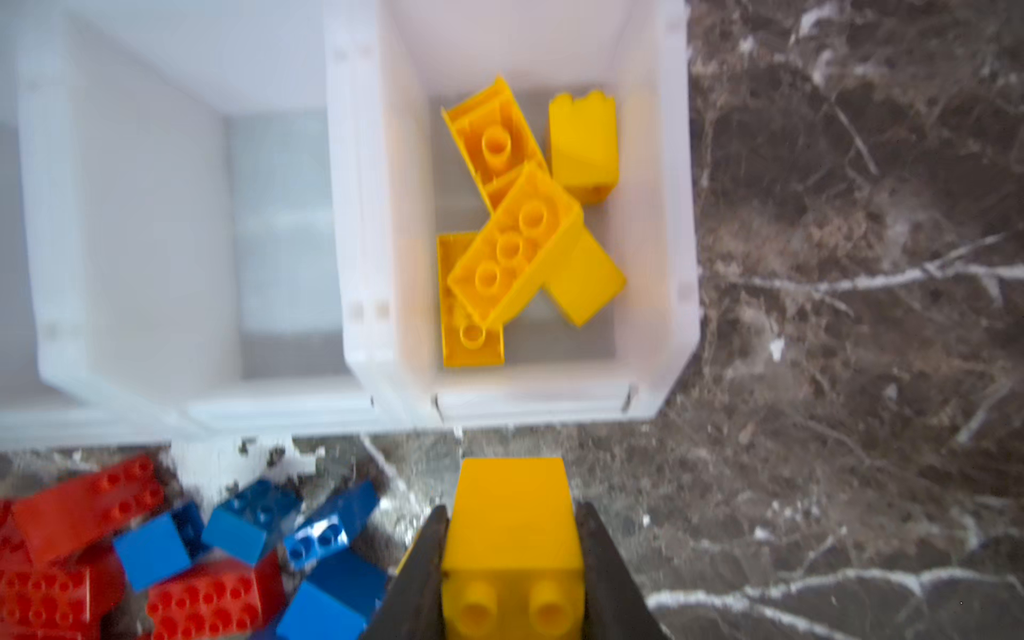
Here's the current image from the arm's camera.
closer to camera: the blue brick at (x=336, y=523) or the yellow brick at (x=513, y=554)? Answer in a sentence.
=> Comparing how far the blue brick at (x=336, y=523) and the yellow brick at (x=513, y=554) are from the camera, the nearer is the yellow brick.
